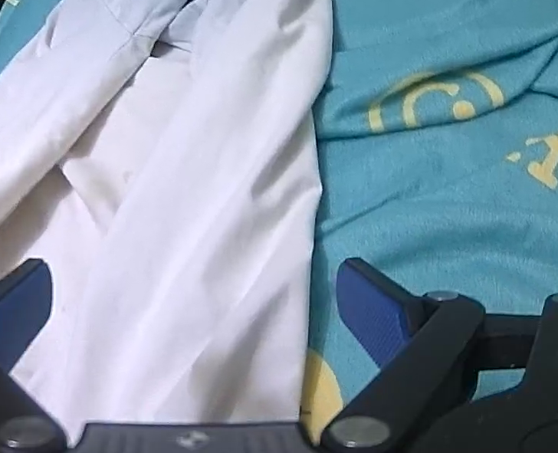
The real-world distance between the point at (494, 360) and the point at (524, 118) is approximately 23.4 cm.
Of the point at (96, 48) and the point at (334, 69), the one sitting further away is the point at (96, 48).
The estimated depth of the point at (524, 118) from the camera is 28.9 cm.
